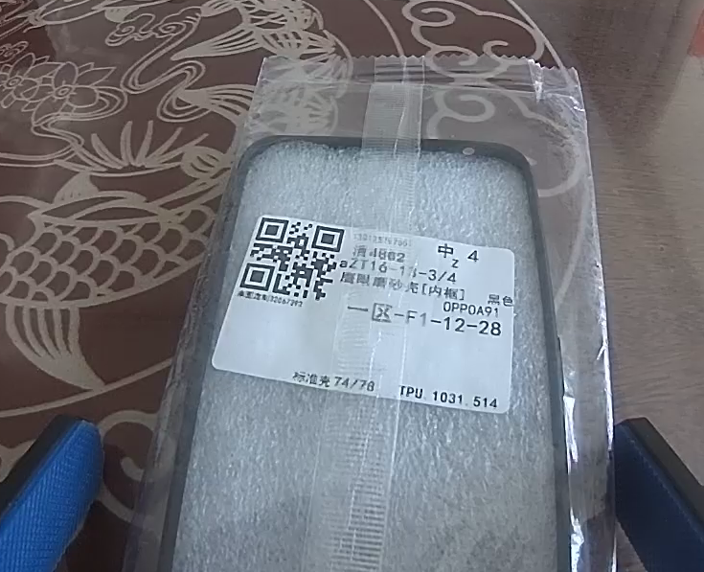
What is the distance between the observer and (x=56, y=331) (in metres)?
0.130

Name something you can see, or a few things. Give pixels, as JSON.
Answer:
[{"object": "clear plastic bag", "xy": [368, 458]}]

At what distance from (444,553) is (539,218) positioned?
0.077m

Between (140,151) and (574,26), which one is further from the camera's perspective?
(574,26)

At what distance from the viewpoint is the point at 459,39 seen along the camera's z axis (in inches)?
7.56

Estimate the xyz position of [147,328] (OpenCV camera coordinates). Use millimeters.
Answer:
(-47, 10, 131)

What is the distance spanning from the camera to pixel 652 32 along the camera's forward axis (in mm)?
203

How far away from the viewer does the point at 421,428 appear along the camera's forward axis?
4.09 inches

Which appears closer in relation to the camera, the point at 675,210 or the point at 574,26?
the point at 675,210

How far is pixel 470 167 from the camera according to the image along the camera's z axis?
0.138 m

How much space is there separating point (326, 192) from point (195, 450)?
65 mm

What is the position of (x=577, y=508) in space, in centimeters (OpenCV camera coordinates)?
(4.0, 4.0, 9.6)

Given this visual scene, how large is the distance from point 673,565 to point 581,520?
21mm

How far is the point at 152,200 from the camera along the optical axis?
15.1cm

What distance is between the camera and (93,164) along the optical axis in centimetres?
15.9

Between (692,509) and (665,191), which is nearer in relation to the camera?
(692,509)

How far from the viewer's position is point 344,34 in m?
0.193

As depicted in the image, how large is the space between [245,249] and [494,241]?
54 mm
